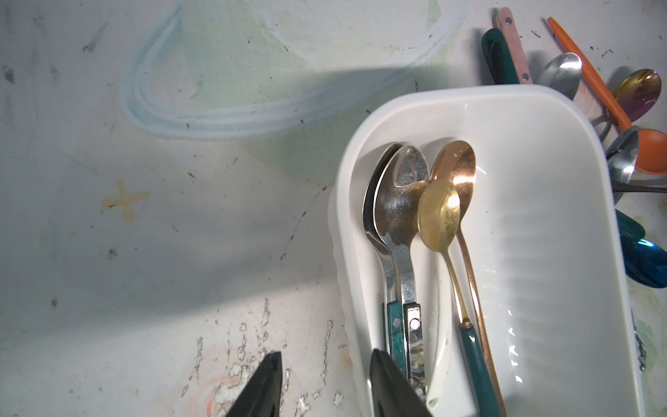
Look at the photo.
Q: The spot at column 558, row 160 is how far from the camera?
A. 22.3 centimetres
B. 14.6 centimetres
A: B. 14.6 centimetres
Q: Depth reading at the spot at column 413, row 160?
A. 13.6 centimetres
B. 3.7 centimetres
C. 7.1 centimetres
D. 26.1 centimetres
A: A. 13.6 centimetres
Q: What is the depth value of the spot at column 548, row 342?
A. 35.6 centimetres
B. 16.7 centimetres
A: B. 16.7 centimetres
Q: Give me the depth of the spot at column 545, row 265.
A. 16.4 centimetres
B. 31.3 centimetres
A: A. 16.4 centimetres
